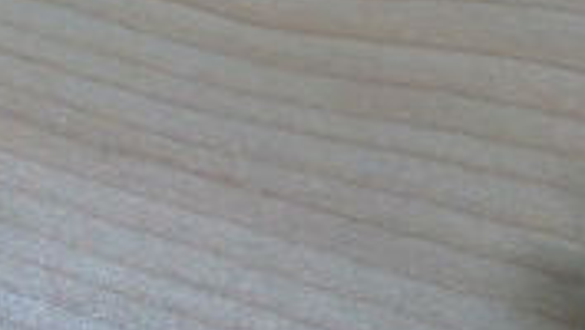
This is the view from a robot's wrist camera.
### Work out how far the point at column 176, row 292 is from the camera's viewpoint.
~9.7 cm

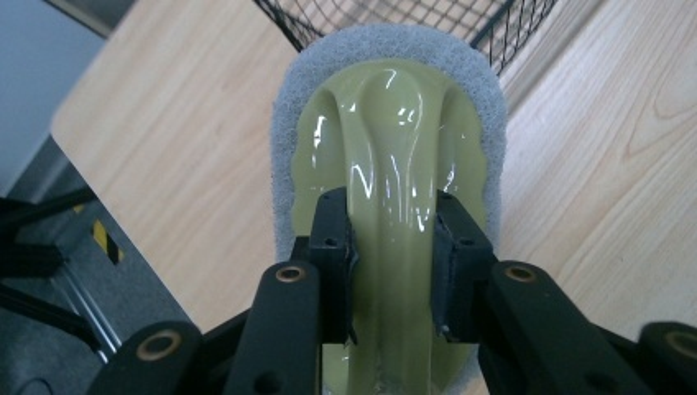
### Work out how far the pale green glossy scrubber near column 387, row 106 is from the camera's viewpoint.
~8.8 cm

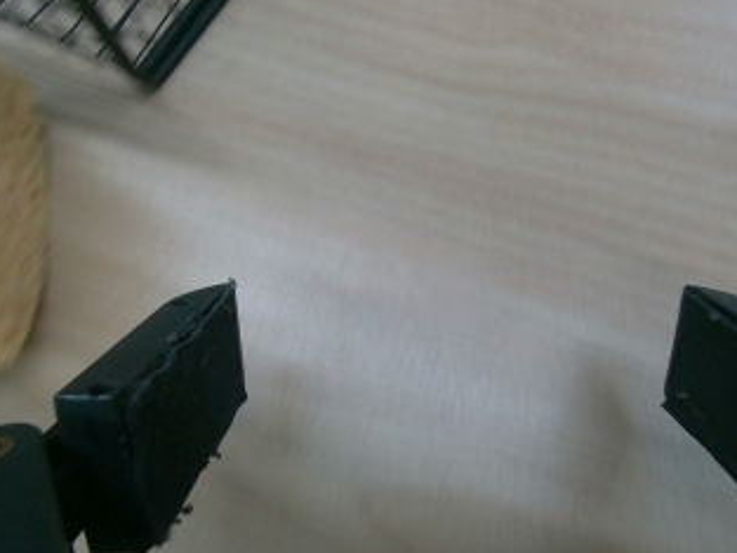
### Work out how far the point at column 439, row 123 is from the camera's viewpoint.
~14.0 cm

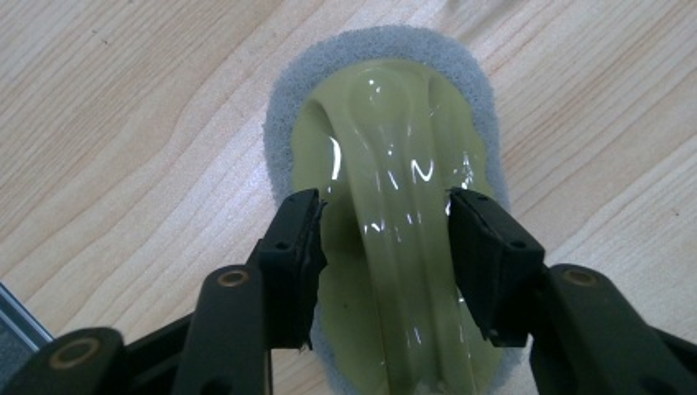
### Work out how far the point at column 122, row 209 is from the camera's viewpoint.
~14.6 cm

